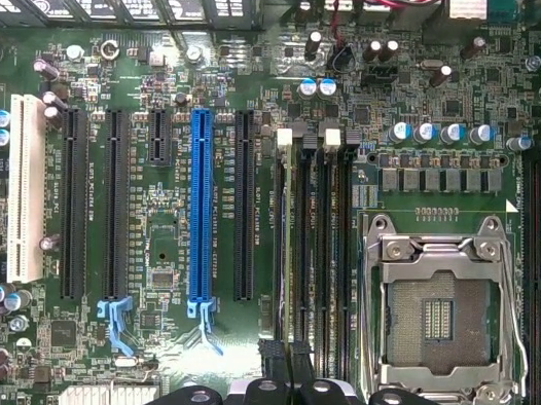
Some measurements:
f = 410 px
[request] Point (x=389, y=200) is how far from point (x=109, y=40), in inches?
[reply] They're about 6.3 in apart.
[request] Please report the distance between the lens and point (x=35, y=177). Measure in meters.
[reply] About 0.188 m.
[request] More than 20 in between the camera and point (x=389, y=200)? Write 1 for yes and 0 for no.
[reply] 0
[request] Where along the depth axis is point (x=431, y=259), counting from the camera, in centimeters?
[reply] Depth: 19.6 cm.
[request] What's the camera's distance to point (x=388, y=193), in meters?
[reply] About 0.203 m.
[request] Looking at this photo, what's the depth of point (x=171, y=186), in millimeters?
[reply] Estimated at 199 mm.
